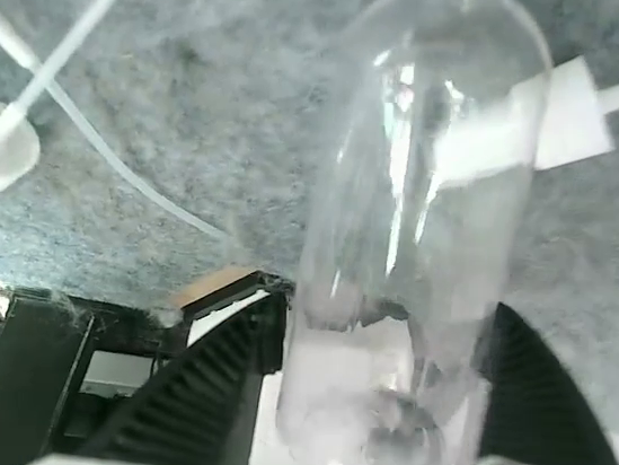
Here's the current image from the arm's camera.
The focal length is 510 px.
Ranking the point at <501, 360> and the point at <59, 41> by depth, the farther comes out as the point at <59, 41>.
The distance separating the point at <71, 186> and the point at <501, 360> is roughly 6 inches.
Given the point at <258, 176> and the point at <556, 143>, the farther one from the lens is the point at <258, 176>.
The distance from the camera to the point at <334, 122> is 6 inches.
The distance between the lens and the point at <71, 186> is 7 inches.
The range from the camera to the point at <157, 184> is 7 inches.
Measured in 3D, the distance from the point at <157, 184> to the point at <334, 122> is 3 inches.
